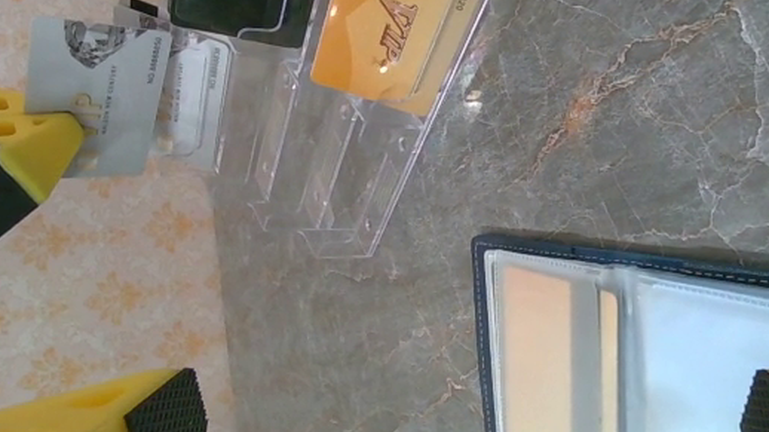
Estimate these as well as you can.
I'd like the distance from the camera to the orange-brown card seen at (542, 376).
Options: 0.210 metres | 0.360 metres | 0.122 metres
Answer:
0.210 metres
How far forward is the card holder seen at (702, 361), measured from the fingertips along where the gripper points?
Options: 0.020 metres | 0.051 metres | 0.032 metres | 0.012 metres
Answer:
0.051 metres
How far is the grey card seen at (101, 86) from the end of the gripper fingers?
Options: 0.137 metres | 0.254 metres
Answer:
0.254 metres
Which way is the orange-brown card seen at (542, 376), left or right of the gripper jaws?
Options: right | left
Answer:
right
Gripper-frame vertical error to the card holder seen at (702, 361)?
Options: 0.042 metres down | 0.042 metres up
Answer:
0.042 metres down
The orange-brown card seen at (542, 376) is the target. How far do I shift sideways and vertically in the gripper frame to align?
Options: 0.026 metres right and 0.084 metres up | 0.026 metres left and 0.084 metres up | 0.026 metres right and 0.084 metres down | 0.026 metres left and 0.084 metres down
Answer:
0.026 metres right and 0.084 metres down
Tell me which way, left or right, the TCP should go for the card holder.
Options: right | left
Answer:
right
